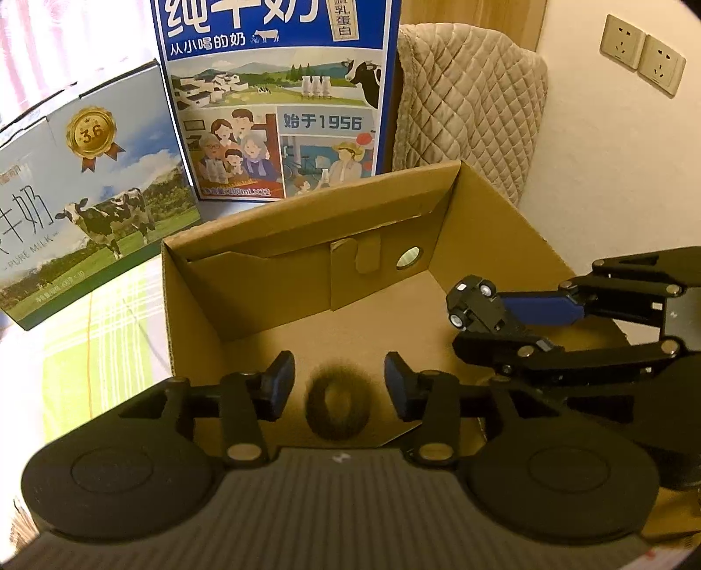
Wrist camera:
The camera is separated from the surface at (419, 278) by 31.2 cm.
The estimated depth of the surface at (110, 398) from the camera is 22.5 cm.
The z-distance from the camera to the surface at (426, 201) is 22.4 cm.
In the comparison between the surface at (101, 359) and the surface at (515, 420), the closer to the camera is the surface at (515, 420).
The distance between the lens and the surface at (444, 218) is 26.3 cm.
